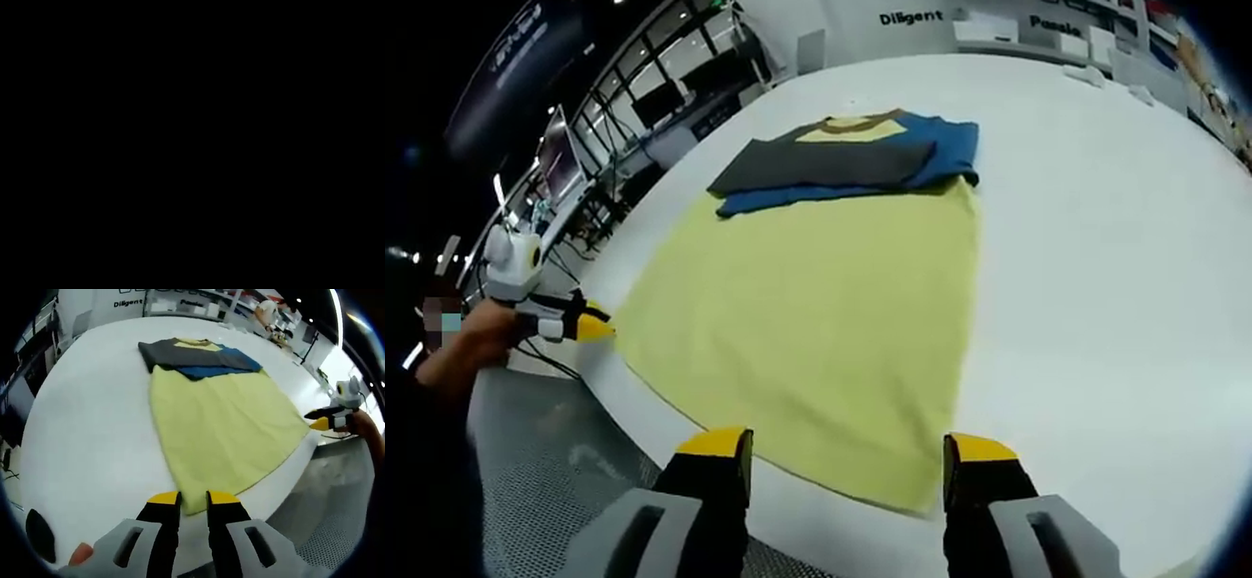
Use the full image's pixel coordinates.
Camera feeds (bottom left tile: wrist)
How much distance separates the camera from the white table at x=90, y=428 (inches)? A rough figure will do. 5 inches.
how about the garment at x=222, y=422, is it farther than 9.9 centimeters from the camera yes
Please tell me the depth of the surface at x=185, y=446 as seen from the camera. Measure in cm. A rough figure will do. Roughly 15 centimeters from the viewpoint.
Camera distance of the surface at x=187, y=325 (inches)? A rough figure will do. The depth is 20 inches.
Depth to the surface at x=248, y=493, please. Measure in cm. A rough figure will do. That's 14 centimeters.
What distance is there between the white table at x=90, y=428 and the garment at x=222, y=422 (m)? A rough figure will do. The distance is about 0.19 meters.
